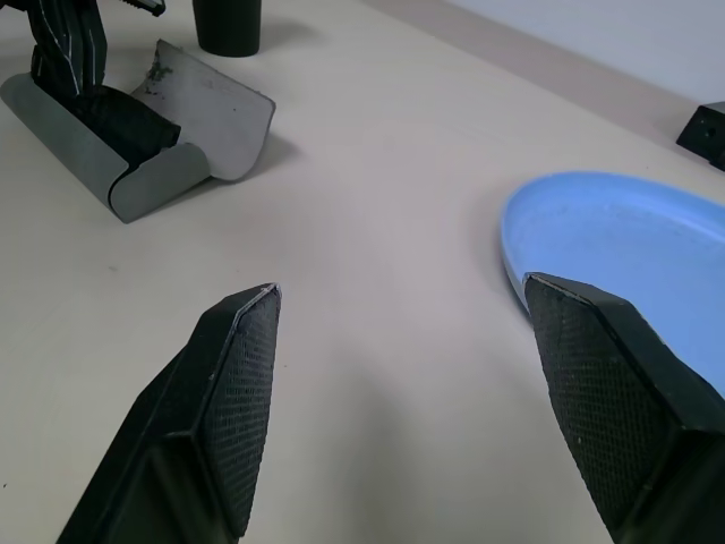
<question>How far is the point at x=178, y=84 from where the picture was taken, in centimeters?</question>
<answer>Somewhere near 30.2 cm.</answer>
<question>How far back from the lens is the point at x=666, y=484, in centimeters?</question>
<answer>Its depth is about 6.0 cm.</answer>
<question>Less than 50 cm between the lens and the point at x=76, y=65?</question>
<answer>yes</answer>
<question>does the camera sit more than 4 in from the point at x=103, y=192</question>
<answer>yes</answer>
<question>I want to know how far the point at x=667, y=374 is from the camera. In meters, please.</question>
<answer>0.062 m from the camera.</answer>
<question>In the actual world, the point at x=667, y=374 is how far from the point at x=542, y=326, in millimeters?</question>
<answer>It's about 35 mm.</answer>
